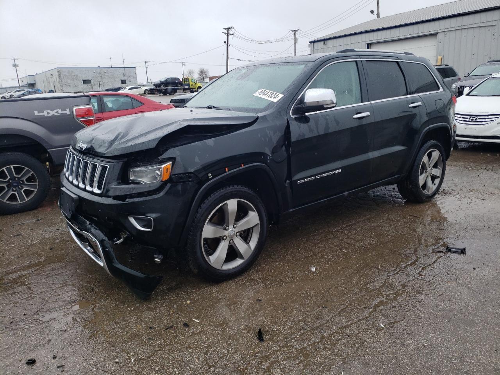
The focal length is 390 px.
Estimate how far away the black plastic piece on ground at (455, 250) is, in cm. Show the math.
Edge pixels: (445, 249), (466, 251)
True span ≈ 20.3 cm
Span in the image = √((466 - 445)² + (251 - 249)²) = 21 px
Distance from the camera = focal length · true span / span in the image = 390 · 20.3 / 21 = 377.0 cm
